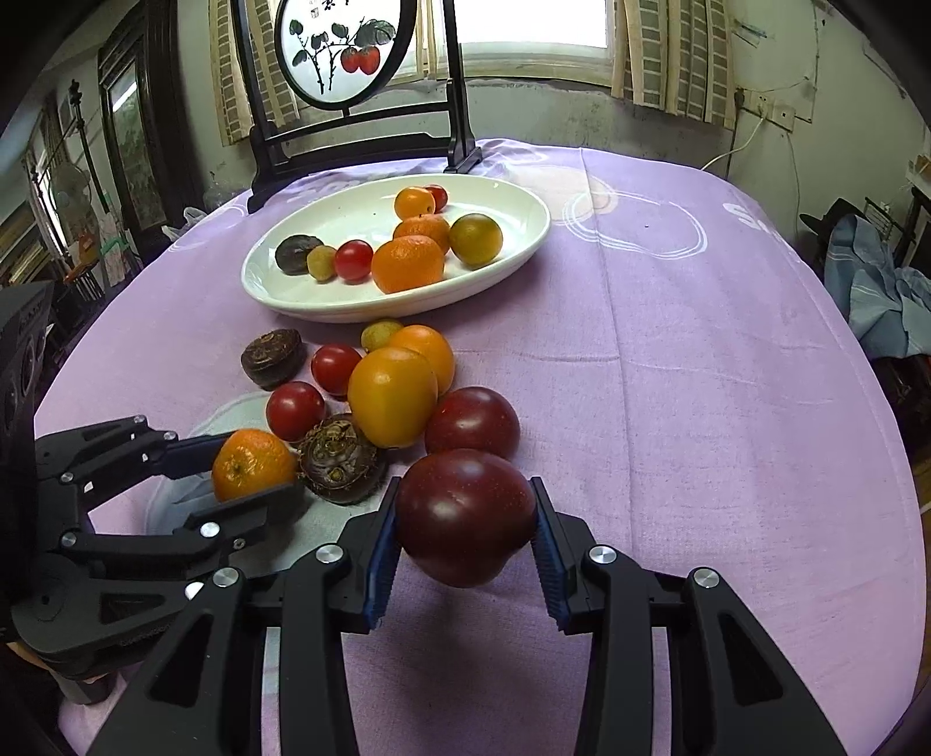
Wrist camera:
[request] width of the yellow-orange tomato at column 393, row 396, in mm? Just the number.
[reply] 36
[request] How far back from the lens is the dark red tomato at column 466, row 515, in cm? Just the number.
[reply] 9
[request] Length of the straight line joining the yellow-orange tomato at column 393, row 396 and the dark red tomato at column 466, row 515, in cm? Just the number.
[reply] 6
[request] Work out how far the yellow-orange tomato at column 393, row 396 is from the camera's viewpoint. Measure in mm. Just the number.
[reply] 134
